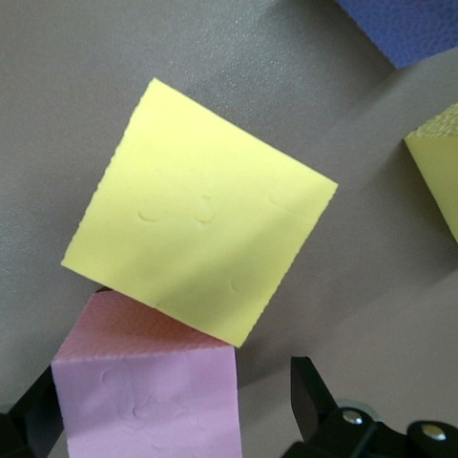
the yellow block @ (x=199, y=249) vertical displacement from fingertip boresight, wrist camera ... 60 mm up
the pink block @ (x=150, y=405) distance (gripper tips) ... 47 mm
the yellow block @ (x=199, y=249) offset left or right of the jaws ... 8 mm to the right
